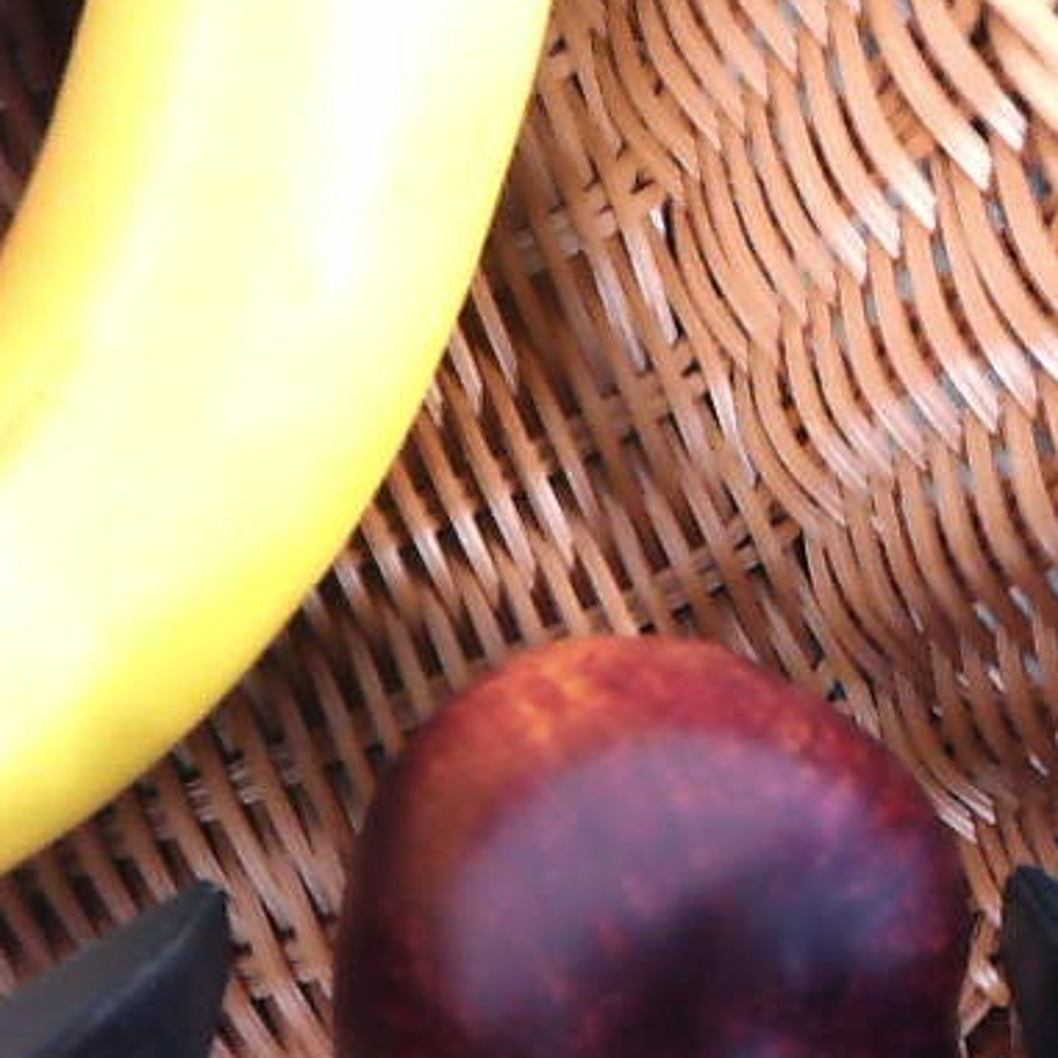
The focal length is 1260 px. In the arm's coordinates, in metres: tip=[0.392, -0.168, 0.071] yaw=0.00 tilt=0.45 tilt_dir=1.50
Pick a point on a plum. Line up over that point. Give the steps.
Plum: pixel (659, 953)
Where the gripper would land: (630, 910)
Error right in the picture ≈ 0.002 m
Error up in the picture ≈ 0.000 m
Picture right, in the arm's axes = (cos(yaw), sin(yaw)) = (cos(0.00), sin(0.00)) = (1.000, 0.000)
Picture up, in the arm's axes = (-sin(yaw), cos(yaw)) = (0.000, 1.000)
Move = error right · picture right + error up · picture up = 0.002 · (1.000, 0.000) + 0.000 · (0.000, 1.000) = (0.002, 0.000) m
Target = tip + move = (0.392, -0.168) + (0.002, 0.000) = (0.394, -0.168) m
Distance to move = √(0.002² + 0.000²) = 0.002 m
Lined up to begin with (within 0.02 m)? 0.002 < 0.02, so yes
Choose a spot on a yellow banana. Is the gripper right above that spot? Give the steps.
Yellow banana: pixel (126, 409)
Where the gripper would land: (630, 910)
Error right in the picture ≈ -0.044 m
Error up in the picture ≈ 0.046 m
Picture right, in the arm's axes = (cos(yaw), sin(yaw)) = (cos(0.00), sin(0.00)) = (1.000, 0.000)
Picture up, in the arm's axes = (-sin(yaw), cos(yaw)) = (0.000, 1.000)
Move = error right · picture right + error up · picture up = -0.044 · (1.000, 0.000) + 0.046 · (0.000, 1.000) = (-0.044, 0.046) m
Target = tip + move = (0.392, -0.168) + (-0.044, 0.046) = (0.348, -0.122) m
Distance to move = √((-0.044)² + 0.046²) = 0.064 m
Lined up (within 0.02 m)? 0.064 ≥ 0.02, so no
